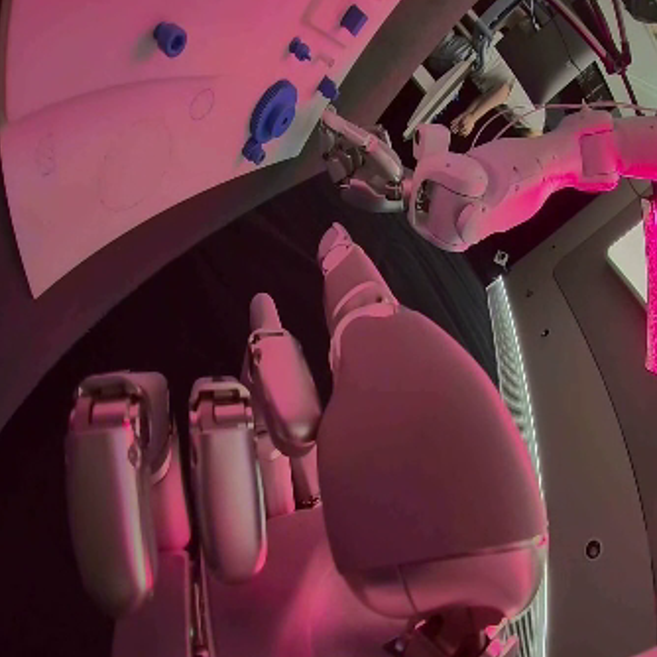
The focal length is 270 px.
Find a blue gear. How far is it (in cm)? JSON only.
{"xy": [274, 111], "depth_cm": 22.1}
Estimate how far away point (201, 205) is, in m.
0.27
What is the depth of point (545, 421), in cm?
132.1
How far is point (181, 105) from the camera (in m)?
0.14
